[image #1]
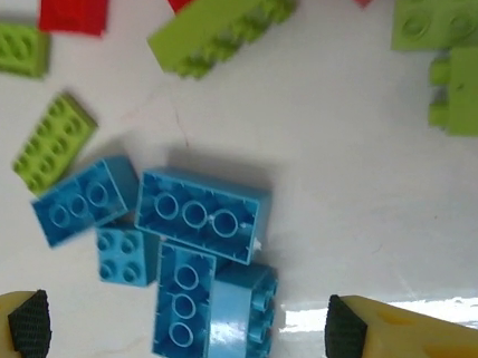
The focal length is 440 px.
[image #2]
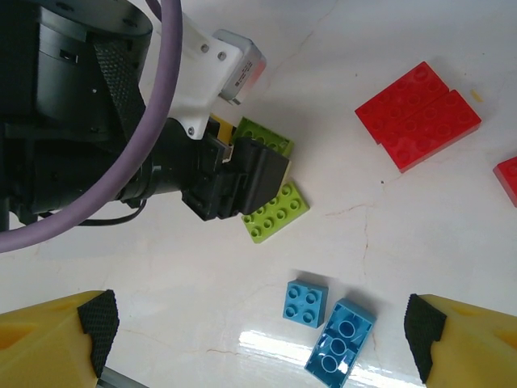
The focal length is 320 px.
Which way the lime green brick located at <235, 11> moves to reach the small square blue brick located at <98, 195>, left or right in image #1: left.
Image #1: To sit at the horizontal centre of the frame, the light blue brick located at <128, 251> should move right.
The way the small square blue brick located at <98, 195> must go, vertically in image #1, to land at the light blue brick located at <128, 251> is down.
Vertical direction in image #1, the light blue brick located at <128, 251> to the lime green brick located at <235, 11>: up.
